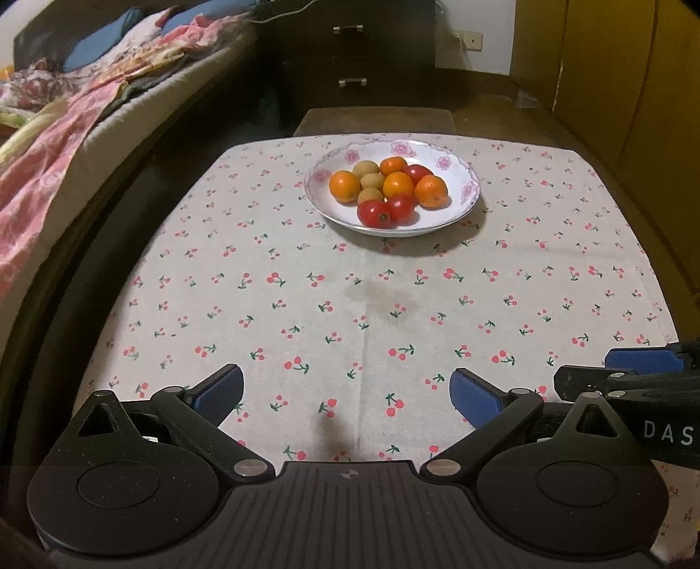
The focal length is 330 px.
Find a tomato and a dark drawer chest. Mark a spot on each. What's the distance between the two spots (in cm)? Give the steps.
Tomato: pixel (372, 214), depth ≈ 29.8 cm
Dark drawer chest: pixel (341, 52), depth ≈ 85.8 cm
Gap across the image ≈ 72.5 cm
Depth gap = 85.8 - 29.8 = 56.0 cm
Straight-line distance = √(gap across the image² + depth gap²) = √(72.5² + 56.0²) = 91.6 cm
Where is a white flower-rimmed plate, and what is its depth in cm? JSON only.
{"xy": [458, 174], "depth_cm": 34.6}
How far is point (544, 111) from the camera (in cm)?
96.8
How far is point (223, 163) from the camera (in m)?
0.456
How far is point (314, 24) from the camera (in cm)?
77.3
